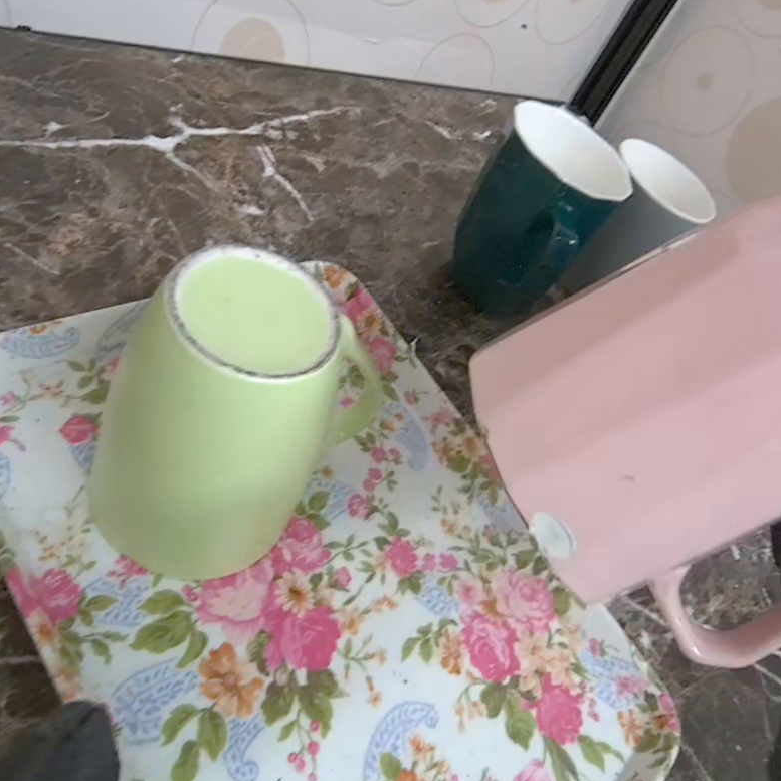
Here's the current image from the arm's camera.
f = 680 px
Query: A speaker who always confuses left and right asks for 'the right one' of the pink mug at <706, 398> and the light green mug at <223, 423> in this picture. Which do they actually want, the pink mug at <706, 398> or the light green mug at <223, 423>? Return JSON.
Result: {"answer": "the light green mug"}
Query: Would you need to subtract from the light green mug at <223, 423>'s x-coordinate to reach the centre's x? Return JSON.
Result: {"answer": "no"}
